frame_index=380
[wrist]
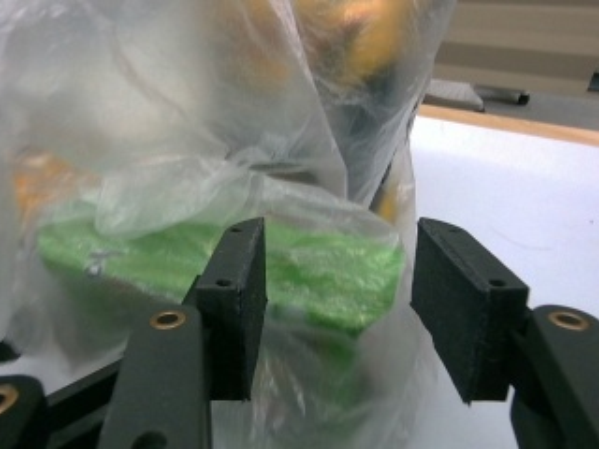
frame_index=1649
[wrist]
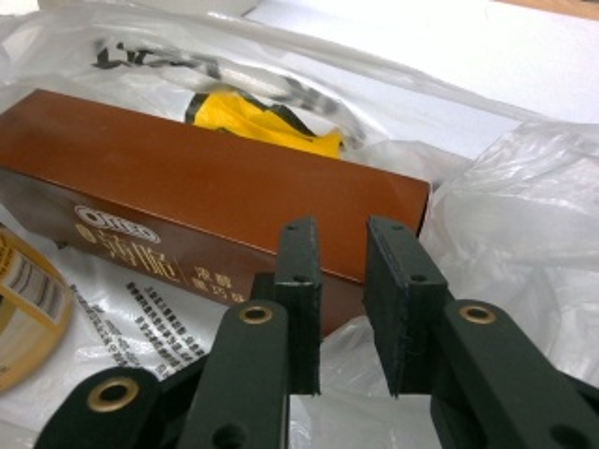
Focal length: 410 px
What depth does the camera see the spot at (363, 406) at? 0.127 m
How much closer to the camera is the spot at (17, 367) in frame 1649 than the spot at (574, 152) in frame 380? 0.276 m
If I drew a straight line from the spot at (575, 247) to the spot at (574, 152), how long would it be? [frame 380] 0.167 m
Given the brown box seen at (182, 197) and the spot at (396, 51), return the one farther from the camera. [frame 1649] the spot at (396, 51)
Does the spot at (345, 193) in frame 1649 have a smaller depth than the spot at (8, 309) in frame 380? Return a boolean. true
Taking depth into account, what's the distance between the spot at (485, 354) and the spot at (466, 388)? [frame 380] 0.009 m
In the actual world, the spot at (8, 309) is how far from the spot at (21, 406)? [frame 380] 0.152 m
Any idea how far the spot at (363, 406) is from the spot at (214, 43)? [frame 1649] 0.282 m
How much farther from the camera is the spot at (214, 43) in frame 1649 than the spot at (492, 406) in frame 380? 0.096 m
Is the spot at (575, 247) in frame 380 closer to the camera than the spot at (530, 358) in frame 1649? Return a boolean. false
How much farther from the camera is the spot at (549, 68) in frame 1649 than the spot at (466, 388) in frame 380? 0.206 m
